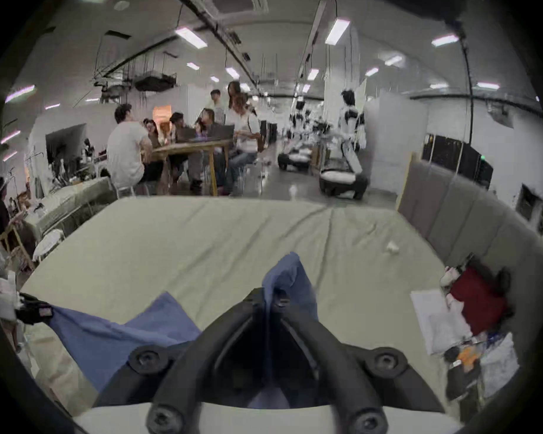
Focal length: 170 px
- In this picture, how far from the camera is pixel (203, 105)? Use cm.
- 585.4 cm
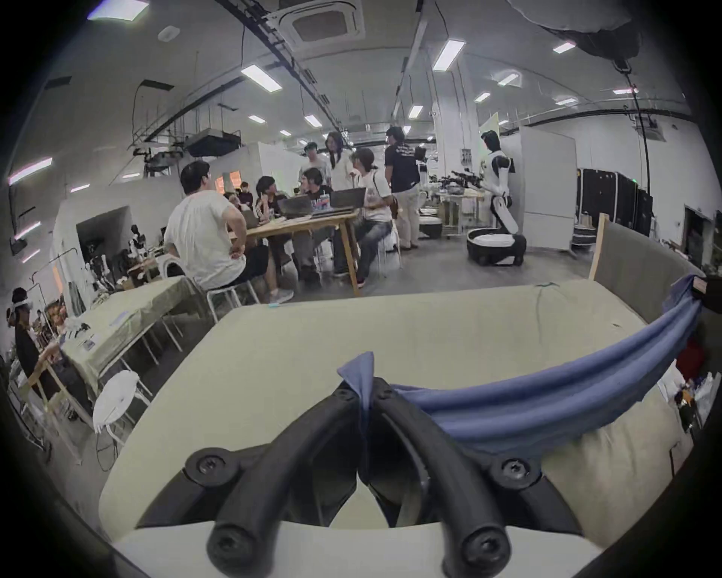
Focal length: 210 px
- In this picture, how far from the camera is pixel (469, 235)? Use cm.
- 235.9 cm
